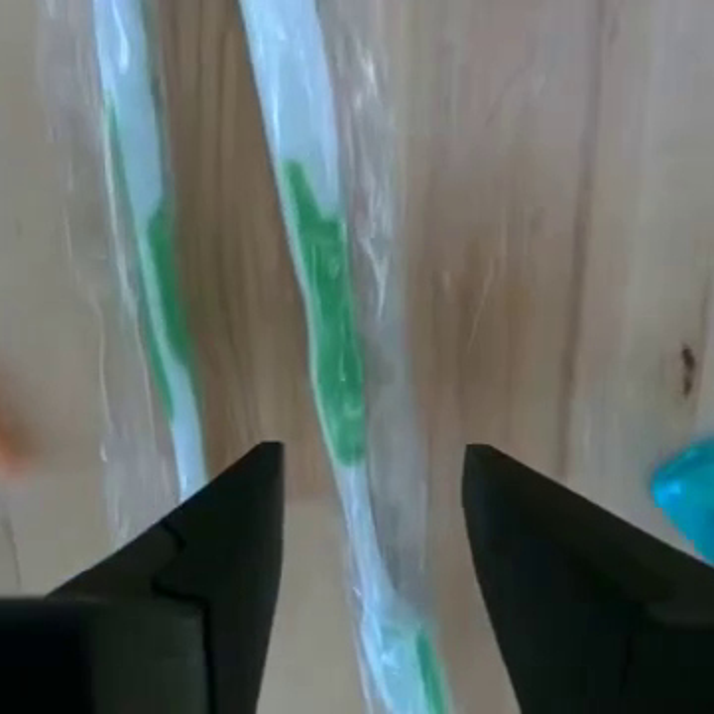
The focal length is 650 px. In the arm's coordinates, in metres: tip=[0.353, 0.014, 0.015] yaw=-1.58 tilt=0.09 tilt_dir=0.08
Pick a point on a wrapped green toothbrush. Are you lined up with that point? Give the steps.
Wrapped green toothbrush: pixel (324, 318)
Spot straight below the gripper: (367, 416)
Error right in the picture ≈ -0.009 m
Error up in the picture ≈ 0.021 m
Picture right, in the arm's axes = (cos(yaw), sin(yaw)) = (cos(-1.58), sin(-1.58)) = (-0.009, -1.000)
Picture up, in the arm's axes = (-sin(yaw), cos(yaw)) = (1.000, -0.009)
Move = error right × picture right + error up × picture up = -0.009 × (-0.009, -1.000) + 0.021 × (1.000, -0.009) = (0.021, 0.009) m
New position = tip + move = (0.353, 0.014) + (0.021, 0.009) = (0.374, 0.023) m
Distance to move = √(0.021² + 0.009²) = 0.023 m
Lined up (within 0.02 m)? 0.023 ≥ 0.02, so no
